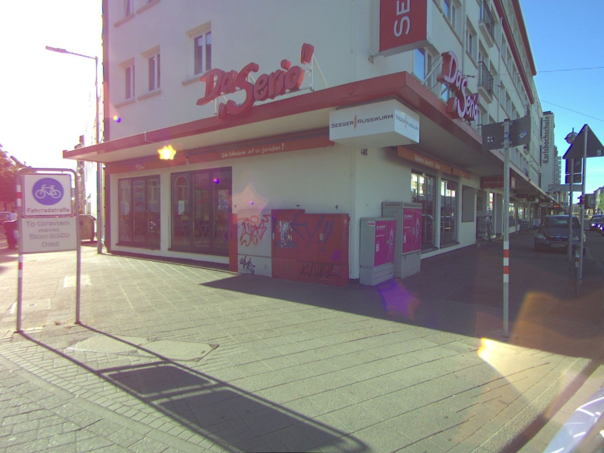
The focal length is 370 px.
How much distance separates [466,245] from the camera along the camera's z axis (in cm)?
1610

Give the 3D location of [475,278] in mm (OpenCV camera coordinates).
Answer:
(3950, 1129, 8703)

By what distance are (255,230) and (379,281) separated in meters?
3.18

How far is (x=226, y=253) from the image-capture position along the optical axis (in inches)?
401

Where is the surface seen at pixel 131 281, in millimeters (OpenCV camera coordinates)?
(-3765, 1170, 8169)

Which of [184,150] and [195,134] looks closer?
[195,134]

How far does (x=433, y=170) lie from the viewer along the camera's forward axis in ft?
39.8

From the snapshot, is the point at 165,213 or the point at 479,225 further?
the point at 479,225

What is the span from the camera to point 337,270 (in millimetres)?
7812

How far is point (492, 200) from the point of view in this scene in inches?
817

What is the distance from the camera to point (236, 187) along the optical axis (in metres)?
9.93

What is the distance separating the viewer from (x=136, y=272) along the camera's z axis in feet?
30.6

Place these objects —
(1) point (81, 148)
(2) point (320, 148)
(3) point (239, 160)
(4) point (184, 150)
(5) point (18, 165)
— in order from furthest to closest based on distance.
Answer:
(5) point (18, 165) > (1) point (81, 148) > (4) point (184, 150) > (3) point (239, 160) > (2) point (320, 148)

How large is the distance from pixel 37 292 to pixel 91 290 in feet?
3.47

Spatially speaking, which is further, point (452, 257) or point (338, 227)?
point (452, 257)

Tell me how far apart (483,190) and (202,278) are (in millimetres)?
17011

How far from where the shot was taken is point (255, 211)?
909 centimetres

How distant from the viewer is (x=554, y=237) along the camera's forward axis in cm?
1596

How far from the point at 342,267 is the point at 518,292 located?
11.0 ft

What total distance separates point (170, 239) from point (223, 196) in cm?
274

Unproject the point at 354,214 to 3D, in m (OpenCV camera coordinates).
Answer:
(1.10, -0.24, 7.93)

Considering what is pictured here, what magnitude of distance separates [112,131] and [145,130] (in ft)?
17.1

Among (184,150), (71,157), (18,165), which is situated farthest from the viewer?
(18,165)
